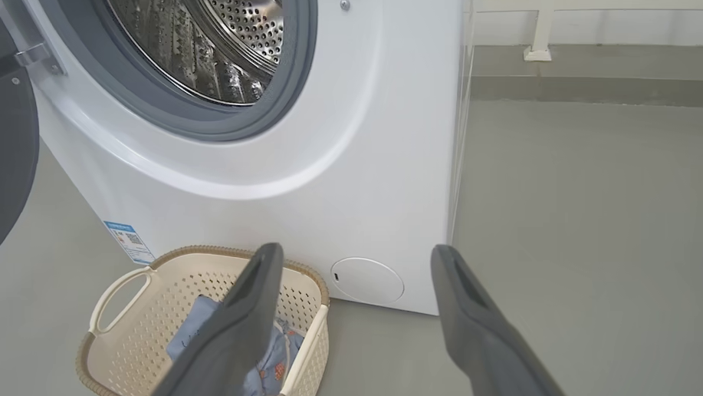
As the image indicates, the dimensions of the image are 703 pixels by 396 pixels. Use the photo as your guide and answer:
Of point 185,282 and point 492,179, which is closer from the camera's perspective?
point 185,282

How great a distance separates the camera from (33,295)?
0.719 m

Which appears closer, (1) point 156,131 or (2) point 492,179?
(1) point 156,131

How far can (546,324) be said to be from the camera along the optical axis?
1.799ft

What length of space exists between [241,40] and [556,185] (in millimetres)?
695

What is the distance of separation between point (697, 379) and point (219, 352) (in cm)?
64.0

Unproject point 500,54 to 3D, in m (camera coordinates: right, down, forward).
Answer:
(0.447, -0.429, 1.176)

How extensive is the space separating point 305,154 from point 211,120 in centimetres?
13.1

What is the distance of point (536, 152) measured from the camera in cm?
89.4

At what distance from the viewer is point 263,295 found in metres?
0.088

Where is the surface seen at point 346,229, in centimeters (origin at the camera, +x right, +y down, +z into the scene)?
(-0.7, 4.1, 48.6)

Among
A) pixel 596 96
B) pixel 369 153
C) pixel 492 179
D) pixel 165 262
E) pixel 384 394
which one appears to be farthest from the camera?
pixel 596 96

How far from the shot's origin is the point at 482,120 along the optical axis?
104.4cm

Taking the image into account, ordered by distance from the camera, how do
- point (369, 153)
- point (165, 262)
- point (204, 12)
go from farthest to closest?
point (204, 12), point (165, 262), point (369, 153)

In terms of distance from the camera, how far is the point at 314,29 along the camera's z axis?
14.39 inches

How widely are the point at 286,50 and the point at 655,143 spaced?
89.6 centimetres

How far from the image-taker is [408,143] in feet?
1.263

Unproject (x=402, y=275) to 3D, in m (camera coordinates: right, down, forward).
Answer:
(0.069, 0.105, 0.514)

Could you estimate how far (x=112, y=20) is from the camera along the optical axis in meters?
0.499

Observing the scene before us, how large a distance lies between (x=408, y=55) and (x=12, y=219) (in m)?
0.522

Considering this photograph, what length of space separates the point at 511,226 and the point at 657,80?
2.091 feet

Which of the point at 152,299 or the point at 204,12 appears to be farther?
the point at 204,12

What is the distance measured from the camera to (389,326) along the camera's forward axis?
0.576m
